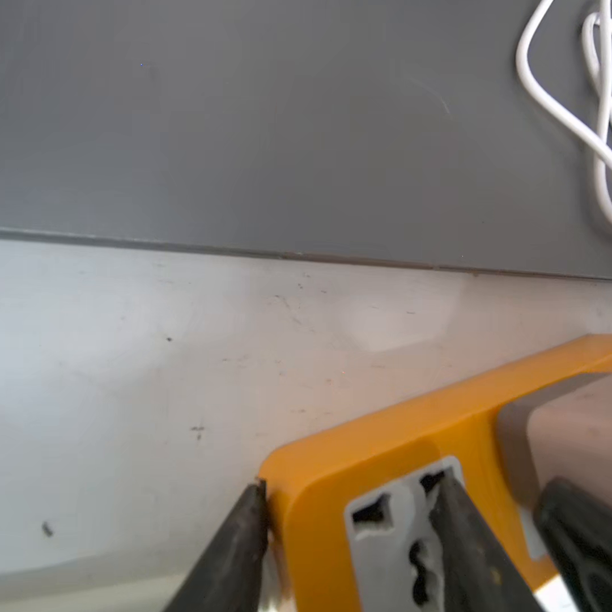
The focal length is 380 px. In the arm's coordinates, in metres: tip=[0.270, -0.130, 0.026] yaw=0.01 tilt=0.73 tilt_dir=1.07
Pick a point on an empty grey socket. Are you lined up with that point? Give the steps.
Empty grey socket: pixel (388, 534)
Going straight down, the gripper lands at: (347, 499)
Gap right in the image ≈ 0.005 m
Gap up in the image ≈ -0.004 m
Image right, in the arm's axes = (cos(yaw), sin(yaw)) = (cos(0.01), sin(0.01)) = (1.000, 0.010)
Image up, in the arm's axes = (-sin(yaw), cos(yaw)) = (-0.010, 1.000)
Move = gap right · image right + gap up · image up = 0.005 · (1.000, 0.010) + (-0.004) · (-0.010, 1.000) = (0.005, -0.004) m
New position = tip + move = (0.270, -0.130) + (0.005, -0.004) = (0.275, -0.134) m
Length of the move = √(0.005² + (-0.004)²) = 0.006 m
Lined up (within 0.02 m)? 0.006 < 0.02, so yes
